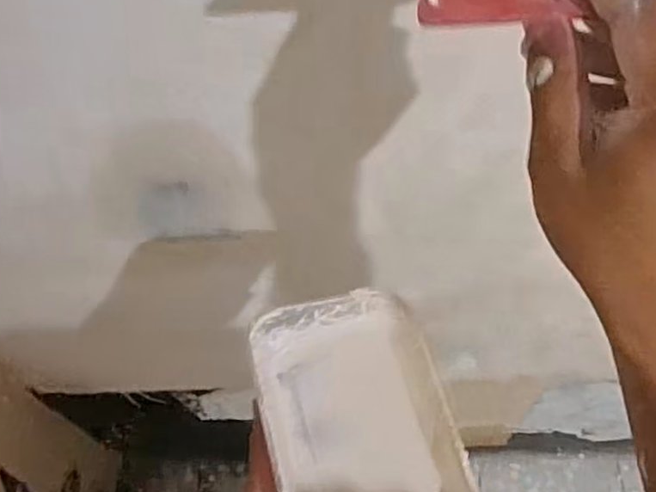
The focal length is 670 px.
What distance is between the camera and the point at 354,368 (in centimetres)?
46.1

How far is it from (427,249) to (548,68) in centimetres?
42.4

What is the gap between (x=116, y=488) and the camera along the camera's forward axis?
1246 millimetres

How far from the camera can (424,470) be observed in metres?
0.436

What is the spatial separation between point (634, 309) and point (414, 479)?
23.1 centimetres

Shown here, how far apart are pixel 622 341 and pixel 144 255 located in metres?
0.715

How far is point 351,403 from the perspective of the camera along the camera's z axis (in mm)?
455

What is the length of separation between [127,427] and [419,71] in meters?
0.991

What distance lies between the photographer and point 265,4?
1.365 ft

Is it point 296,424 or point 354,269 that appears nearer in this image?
point 296,424

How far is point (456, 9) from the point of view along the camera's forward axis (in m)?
0.248

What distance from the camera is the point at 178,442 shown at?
137.5 cm

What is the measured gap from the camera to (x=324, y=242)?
2.152 feet

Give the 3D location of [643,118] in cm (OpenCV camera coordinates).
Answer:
(10.7, -4.3, 22.5)

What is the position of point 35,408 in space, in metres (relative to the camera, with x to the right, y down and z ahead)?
(-0.428, 0.241, 0.994)

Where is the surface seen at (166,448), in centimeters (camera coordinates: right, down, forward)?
(-32.4, 41.1, 135.4)

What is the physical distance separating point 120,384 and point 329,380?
0.612 meters

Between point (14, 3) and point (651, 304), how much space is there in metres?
0.478

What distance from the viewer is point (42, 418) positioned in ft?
3.330
